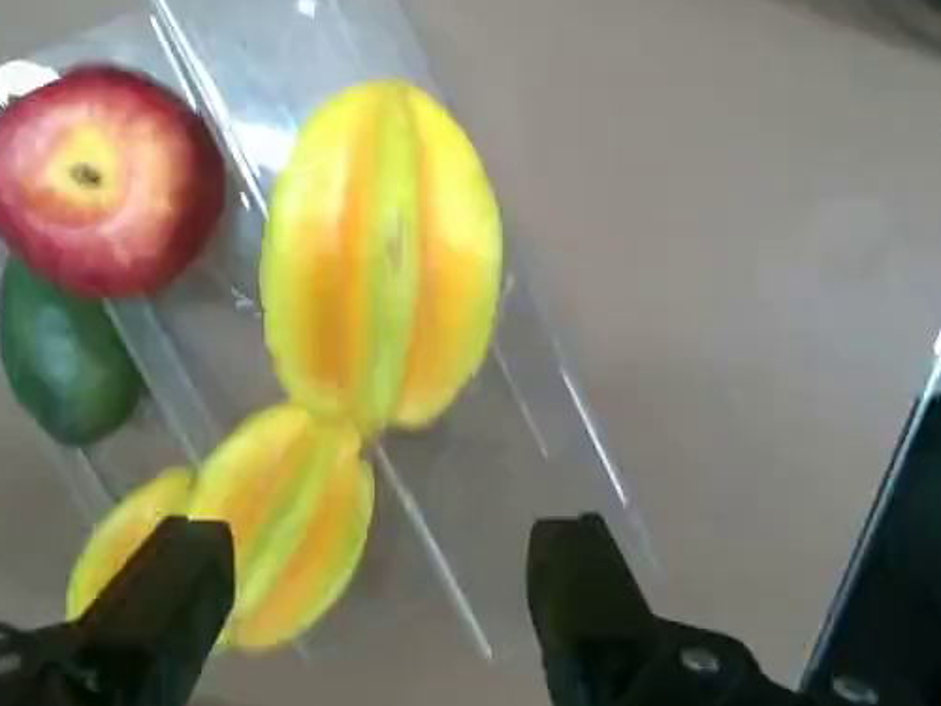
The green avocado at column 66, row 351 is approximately 5.0 cm in width.
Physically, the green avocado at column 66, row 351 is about 9.0 cm in length.
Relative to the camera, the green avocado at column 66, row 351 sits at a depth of 31.2 cm.
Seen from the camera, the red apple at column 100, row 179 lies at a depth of 23.4 cm.
